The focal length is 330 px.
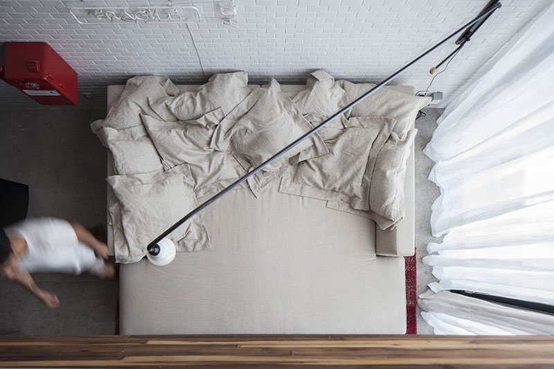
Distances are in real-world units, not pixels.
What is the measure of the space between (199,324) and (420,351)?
1368 millimetres

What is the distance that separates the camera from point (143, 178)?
200 centimetres

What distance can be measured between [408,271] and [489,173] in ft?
3.42

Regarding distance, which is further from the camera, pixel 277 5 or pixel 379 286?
pixel 379 286

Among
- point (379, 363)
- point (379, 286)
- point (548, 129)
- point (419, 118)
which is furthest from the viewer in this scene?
point (419, 118)

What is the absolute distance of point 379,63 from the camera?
2037mm

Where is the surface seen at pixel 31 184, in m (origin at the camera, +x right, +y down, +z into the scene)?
(-2.01, 0.00, 2.66)

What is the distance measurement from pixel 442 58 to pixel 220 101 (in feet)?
4.58

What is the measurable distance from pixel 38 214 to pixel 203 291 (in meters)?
1.64

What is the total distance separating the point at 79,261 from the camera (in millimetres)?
1716

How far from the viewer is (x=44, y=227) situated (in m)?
1.55

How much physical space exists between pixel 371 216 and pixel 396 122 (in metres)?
0.61

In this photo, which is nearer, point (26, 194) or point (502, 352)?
point (502, 352)

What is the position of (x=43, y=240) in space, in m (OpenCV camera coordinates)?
(-1.11, 0.27, 1.55)

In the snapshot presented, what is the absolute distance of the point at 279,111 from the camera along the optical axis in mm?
1998

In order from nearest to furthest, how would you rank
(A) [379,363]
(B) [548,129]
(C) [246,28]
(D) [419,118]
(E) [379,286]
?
(A) [379,363] → (B) [548,129] → (C) [246,28] → (E) [379,286] → (D) [419,118]

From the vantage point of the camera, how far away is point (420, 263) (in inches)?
102

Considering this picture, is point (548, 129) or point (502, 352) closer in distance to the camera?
point (502, 352)

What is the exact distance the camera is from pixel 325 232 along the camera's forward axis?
6.93ft

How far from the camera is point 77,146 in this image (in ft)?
8.84

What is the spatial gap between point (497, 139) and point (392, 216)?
0.71 metres

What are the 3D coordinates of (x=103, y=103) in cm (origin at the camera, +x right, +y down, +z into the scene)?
(-138, -65, 259)

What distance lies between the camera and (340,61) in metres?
2.02
